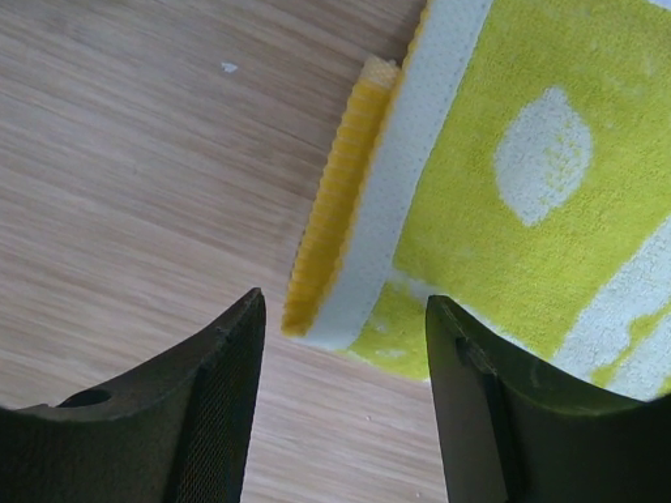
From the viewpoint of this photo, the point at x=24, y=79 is 14.8 centimetres away.
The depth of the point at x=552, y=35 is 13.1 centimetres.
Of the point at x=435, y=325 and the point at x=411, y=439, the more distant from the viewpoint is the point at x=411, y=439.
